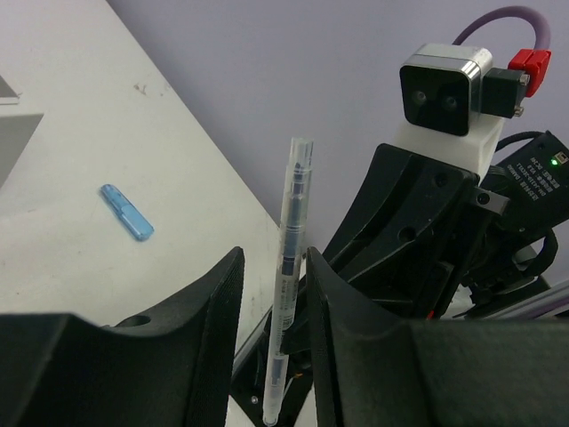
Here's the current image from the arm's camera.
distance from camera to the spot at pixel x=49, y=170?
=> Its depth is about 15.7 in.
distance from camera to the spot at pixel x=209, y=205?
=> Its depth is about 23.1 in.
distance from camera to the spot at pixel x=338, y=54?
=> Its depth is about 24.8 in.
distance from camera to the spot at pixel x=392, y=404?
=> Its depth is about 1.2 in.
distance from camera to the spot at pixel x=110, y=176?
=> Its depth is about 18.2 in.
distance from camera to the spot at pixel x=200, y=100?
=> Its depth is about 29.2 in.
